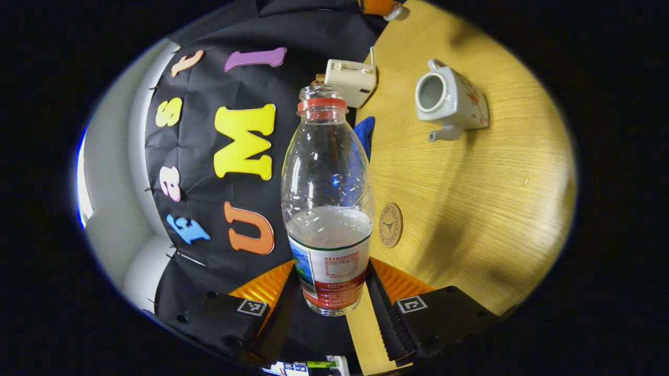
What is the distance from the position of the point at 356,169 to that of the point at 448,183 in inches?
5.52

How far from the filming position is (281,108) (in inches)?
21.90

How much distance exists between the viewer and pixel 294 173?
91 millimetres

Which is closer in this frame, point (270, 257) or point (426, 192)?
point (426, 192)

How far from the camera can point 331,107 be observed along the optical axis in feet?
0.29

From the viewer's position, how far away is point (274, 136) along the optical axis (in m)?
0.59

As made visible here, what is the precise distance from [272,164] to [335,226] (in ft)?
1.97

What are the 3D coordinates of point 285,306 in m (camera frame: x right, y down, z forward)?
(-0.030, 0.082, 0.078)

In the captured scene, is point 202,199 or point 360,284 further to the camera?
point 202,199

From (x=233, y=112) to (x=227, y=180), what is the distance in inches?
13.78

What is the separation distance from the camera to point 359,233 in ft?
0.31

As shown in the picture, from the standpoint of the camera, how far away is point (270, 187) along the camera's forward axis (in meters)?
0.65

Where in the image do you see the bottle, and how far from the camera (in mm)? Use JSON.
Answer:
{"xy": [328, 209], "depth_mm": 89}

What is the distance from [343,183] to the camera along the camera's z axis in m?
0.09

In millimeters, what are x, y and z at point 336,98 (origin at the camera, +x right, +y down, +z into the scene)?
(2, -65, 87)

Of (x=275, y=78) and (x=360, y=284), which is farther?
(x=275, y=78)

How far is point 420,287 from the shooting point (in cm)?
8.1

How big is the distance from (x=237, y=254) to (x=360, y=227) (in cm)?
93.7
